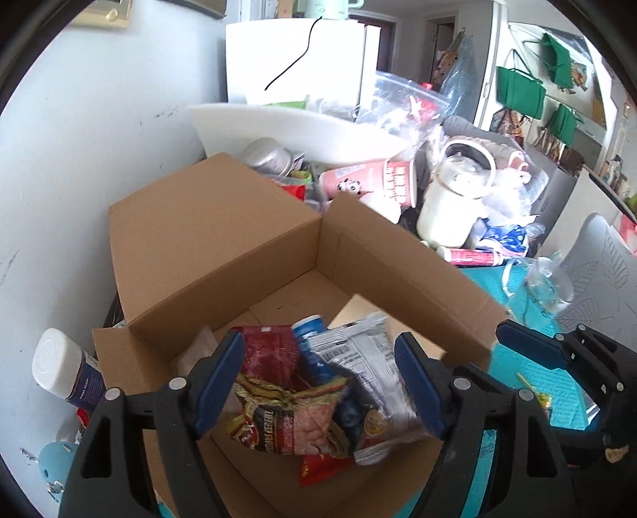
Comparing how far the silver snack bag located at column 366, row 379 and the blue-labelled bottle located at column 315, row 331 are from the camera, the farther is the blue-labelled bottle.
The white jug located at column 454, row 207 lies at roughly 13 inches from the camera.
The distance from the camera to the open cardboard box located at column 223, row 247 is 9 inches.
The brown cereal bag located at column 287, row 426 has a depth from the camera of 6 inches.
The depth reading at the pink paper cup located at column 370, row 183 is 15 inches.
